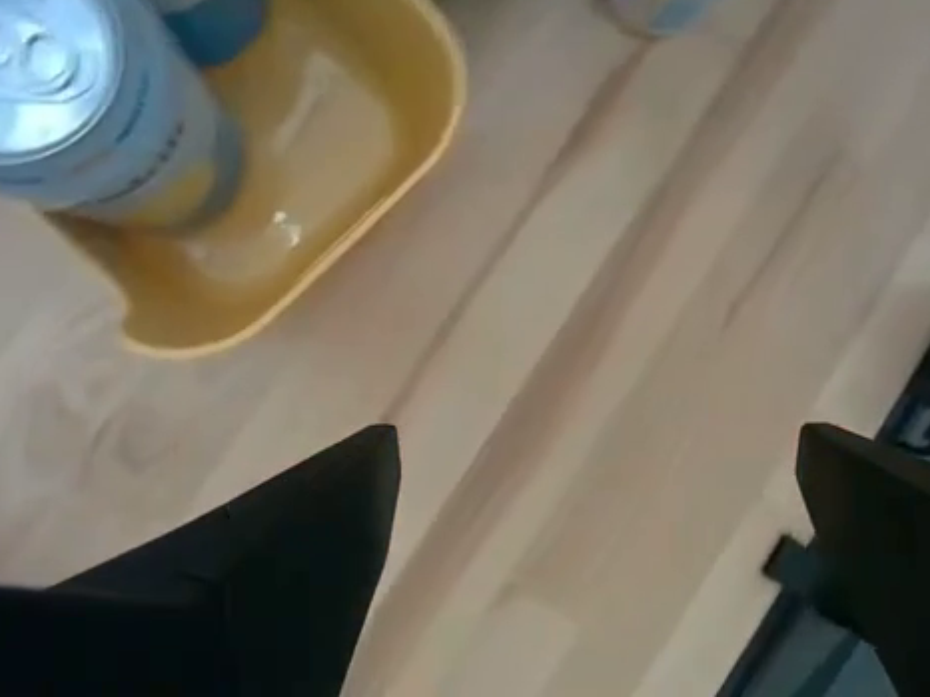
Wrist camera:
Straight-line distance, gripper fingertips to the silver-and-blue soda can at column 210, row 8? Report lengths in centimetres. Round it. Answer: Approx. 21 cm.
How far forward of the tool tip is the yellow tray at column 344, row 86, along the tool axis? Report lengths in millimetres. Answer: Approx. 197 mm.
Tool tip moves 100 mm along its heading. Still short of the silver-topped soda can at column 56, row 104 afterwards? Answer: No.
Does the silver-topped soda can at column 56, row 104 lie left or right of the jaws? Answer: Left.
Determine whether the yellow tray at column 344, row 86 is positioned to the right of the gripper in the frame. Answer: No.
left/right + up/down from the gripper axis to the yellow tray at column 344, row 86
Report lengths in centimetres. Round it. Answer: 9 cm left, 6 cm up.
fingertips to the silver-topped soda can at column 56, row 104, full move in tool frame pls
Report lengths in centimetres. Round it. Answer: 12 cm left, 6 cm up, 6 cm forward.
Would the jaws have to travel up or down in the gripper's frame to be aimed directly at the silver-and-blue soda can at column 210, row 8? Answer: Up.
